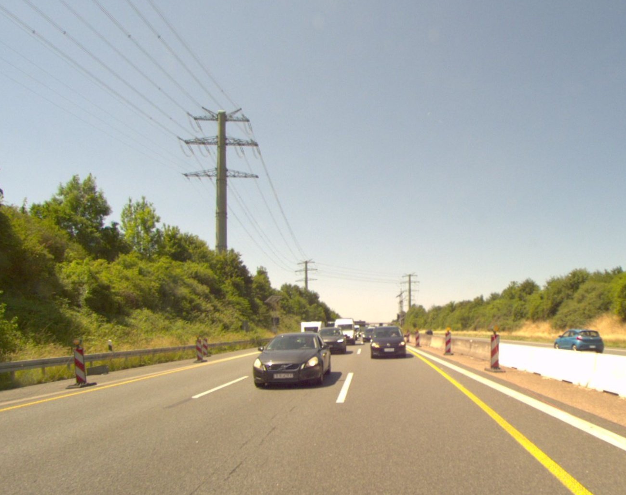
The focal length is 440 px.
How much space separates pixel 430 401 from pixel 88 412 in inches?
296

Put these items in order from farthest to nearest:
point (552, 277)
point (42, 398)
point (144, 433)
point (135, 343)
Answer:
point (552, 277) > point (135, 343) > point (42, 398) > point (144, 433)

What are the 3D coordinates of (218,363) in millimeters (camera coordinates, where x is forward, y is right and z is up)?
(23246, -4689, -6060)

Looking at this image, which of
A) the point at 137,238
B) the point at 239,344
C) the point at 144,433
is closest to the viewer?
the point at 144,433

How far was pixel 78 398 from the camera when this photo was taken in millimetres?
12423

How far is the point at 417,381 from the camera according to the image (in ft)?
40.0

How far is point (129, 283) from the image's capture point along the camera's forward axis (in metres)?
36.3

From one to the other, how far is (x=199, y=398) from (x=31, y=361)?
29.6ft

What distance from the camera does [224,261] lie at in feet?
233

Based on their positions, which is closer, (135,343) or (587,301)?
(135,343)

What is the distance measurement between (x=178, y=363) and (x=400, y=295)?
4886 centimetres

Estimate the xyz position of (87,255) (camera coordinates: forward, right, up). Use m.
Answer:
(39.72, -17.42, -1.19)

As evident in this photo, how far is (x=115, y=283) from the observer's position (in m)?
30.5

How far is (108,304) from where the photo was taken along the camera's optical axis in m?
30.7

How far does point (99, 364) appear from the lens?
2019 centimetres

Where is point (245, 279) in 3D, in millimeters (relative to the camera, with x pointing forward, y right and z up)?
(70827, -9635, -5308)

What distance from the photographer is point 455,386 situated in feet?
34.7

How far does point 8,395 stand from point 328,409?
10.5 meters

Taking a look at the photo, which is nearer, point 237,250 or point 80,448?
point 80,448

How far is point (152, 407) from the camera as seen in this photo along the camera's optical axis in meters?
10.3

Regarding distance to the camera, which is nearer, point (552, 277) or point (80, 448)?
point (80, 448)

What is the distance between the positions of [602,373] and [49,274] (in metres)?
30.0

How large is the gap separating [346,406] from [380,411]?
0.94 meters
